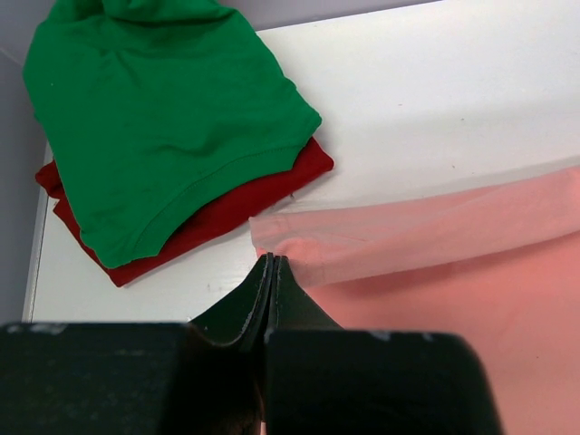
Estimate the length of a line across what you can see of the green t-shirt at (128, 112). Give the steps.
True size ≈ 19.6 cm
Opposite edges: (55, 160), (254, 33)
Size in the image = √((254 − 55)² + (160 − 33)²) = 236 px
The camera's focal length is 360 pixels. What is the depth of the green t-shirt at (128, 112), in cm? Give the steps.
Distance from the camera = focal length × true size ÷ size in the image = 360 × 19.6 ÷ 236 = 29.9 cm
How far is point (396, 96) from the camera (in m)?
0.317
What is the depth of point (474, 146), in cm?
29.3
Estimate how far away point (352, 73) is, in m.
0.331
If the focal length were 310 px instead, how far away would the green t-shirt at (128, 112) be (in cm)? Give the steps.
Distance from the camera = focal length × true size ÷ size in the image = 310 × 19.6 ÷ 236 = 25.7 cm
